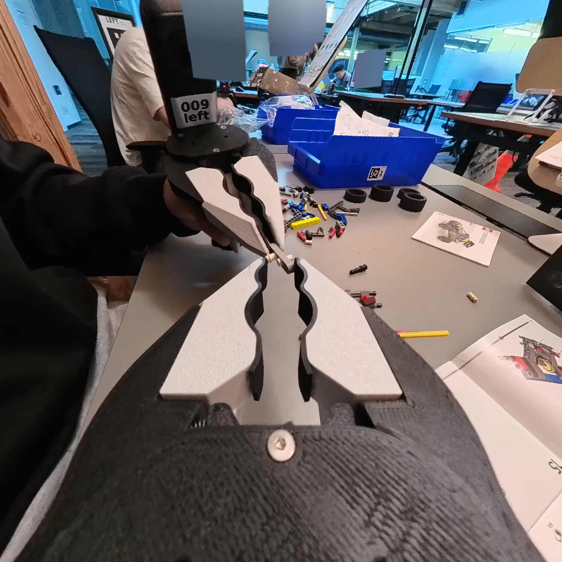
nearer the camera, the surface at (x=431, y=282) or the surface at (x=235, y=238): the surface at (x=235, y=238)
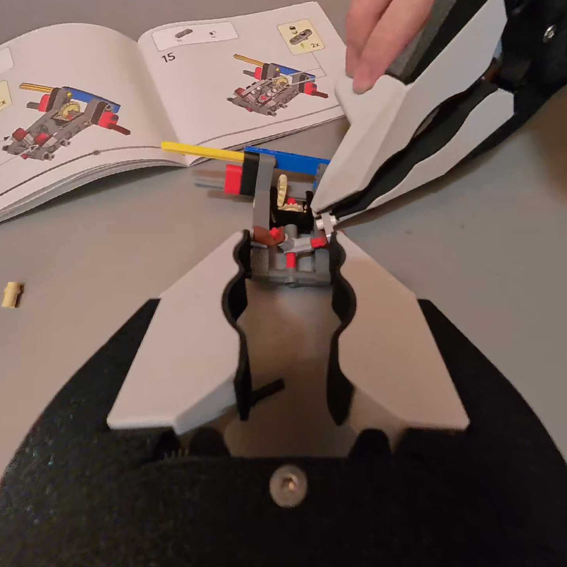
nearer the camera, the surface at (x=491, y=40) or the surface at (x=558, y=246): the surface at (x=491, y=40)
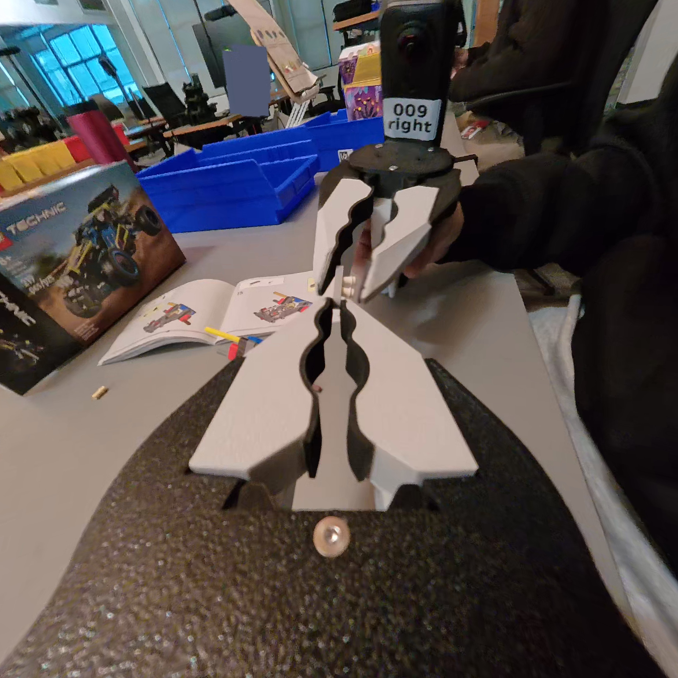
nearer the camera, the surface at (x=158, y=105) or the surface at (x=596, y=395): the surface at (x=596, y=395)
